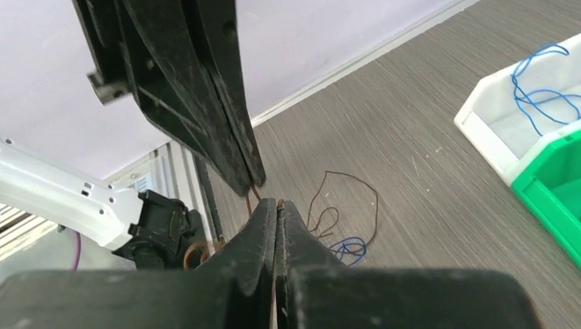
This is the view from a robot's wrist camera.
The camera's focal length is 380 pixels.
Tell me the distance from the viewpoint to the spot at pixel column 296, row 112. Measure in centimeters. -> 69.2 cm.
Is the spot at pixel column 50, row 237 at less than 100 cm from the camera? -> Yes.
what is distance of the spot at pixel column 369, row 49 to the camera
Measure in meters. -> 0.794 m.
